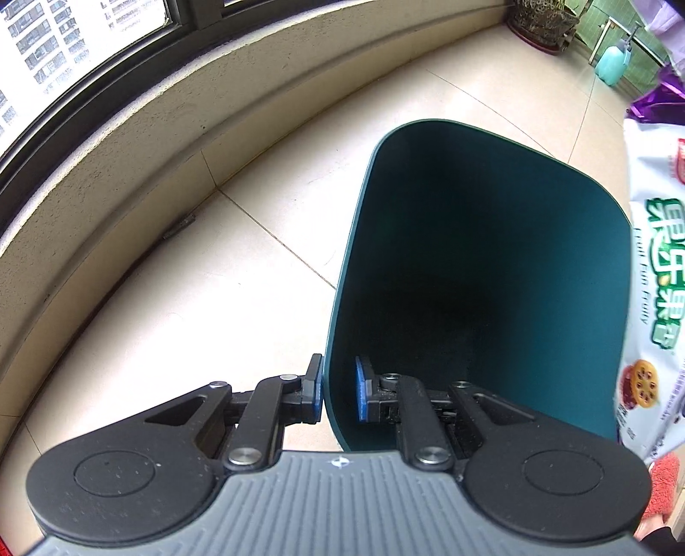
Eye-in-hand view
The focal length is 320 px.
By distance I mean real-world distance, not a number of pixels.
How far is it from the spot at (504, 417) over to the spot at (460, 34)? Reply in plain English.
Measured point to point, the spot at (504, 417) and the spot at (460, 34) are 46.6 in apart.
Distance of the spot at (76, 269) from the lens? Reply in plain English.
The spot at (76, 269) has a depth from the camera of 15.0 in.
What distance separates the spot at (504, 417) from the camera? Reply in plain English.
The spot at (504, 417) has a depth from the camera of 3.1 in.
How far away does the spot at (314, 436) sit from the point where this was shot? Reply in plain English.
The scene depth at the spot at (314, 436) is 16.2 in.
